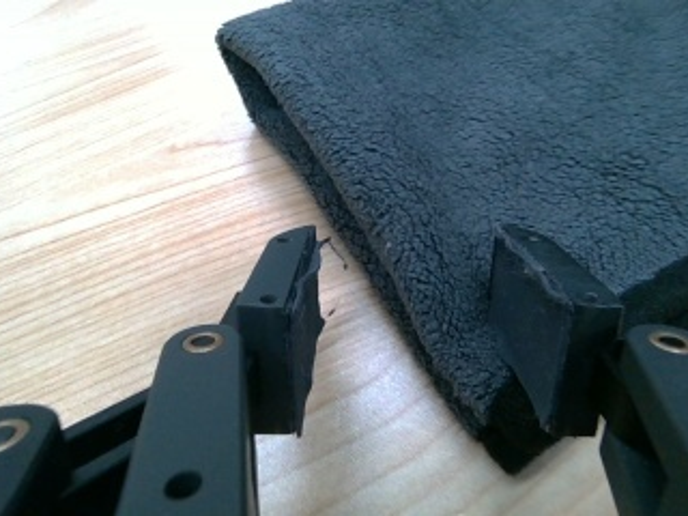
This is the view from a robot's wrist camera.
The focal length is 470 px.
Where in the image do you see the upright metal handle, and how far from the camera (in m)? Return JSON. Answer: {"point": null, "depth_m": null}
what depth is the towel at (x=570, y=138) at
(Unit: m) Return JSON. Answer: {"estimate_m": 0.125}
